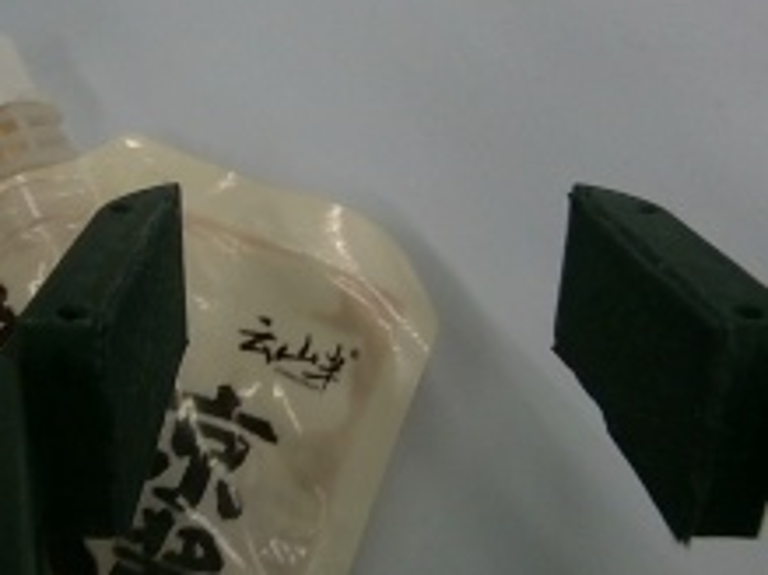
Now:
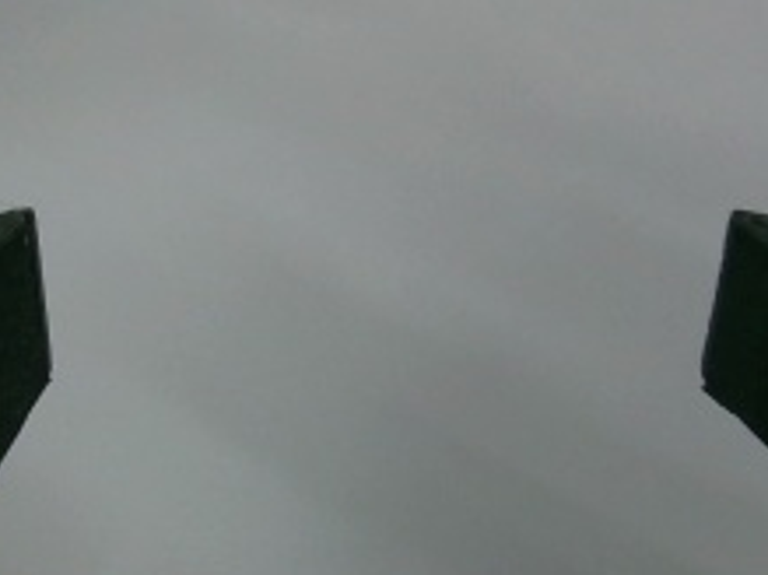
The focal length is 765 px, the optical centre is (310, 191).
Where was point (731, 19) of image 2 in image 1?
out of view
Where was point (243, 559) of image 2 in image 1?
out of view
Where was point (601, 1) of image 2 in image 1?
out of view
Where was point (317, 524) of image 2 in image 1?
out of view
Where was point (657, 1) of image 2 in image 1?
out of view
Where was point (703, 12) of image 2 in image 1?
out of view
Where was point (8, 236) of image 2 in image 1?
on the gripper
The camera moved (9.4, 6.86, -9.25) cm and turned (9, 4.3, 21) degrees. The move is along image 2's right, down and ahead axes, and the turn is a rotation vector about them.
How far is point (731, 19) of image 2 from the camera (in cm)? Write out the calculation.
In image 1: out of view, so can't triangulate
Depth ≈ 21.3 cm
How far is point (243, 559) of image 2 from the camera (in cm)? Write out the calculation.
In image 1: out of view, so can't triangulate
Depth ≈ 14.3 cm
